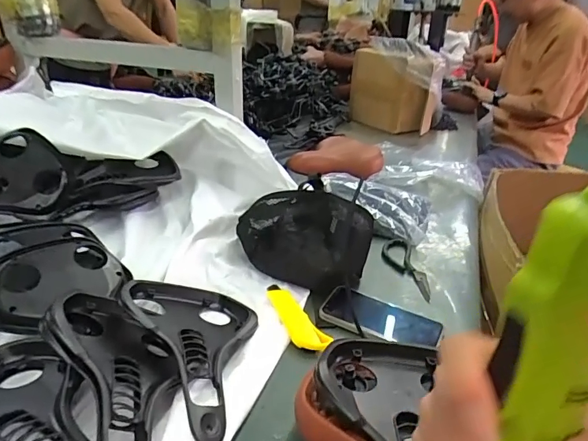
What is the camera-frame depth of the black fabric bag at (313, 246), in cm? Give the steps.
Edge pixels: (236, 233), (372, 233)
Real size parallel to the image plane ≈ 22.3 cm
Apparent size = 372 − 236 = 136 px
Focal length ≈ 430 px
Distance from the camera = focal length × real size ÷ apparent size = 430 × 22.3 ÷ 136 = 70.5 cm
